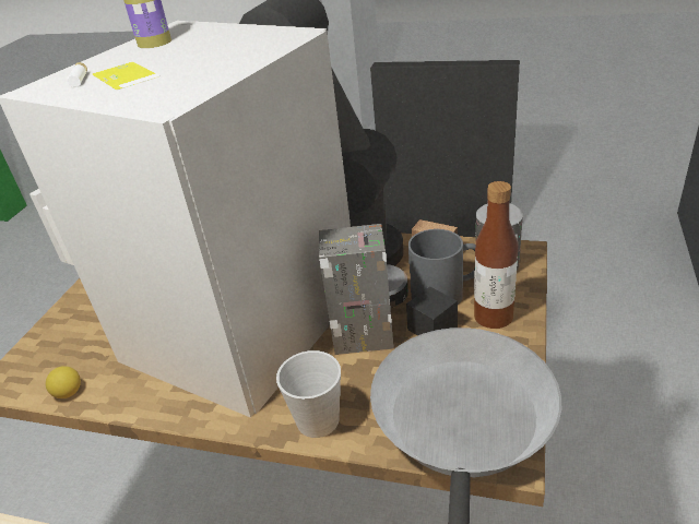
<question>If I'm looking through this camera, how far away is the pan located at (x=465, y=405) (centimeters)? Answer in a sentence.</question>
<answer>As far as I can tell, the pan located at (x=465, y=405) is 82.4 centimeters from the camera.</answer>
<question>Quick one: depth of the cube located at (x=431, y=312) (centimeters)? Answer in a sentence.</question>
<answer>The cube located at (x=431, y=312) appears at a camera distance of 90.5 centimeters.</answer>
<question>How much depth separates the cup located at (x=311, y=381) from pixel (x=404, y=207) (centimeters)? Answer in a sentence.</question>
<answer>Behind the cup located at (x=311, y=381), at a greater camera distance, sits pixel (x=404, y=207), by 156.9 centimeters.</answer>
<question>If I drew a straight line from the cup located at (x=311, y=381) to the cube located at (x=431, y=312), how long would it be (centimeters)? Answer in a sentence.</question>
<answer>The cup located at (x=311, y=381) and the cube located at (x=431, y=312) sit about 20.6 centimeters from each other.</answer>
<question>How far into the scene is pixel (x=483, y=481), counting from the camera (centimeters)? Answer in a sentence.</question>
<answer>The picture puts pixel (x=483, y=481) at a depth of 73.4 centimeters.</answer>
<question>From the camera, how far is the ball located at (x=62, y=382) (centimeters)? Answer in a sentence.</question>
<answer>In camera coordinates, the ball located at (x=62, y=382) has a depth of 88.9 centimeters.</answer>
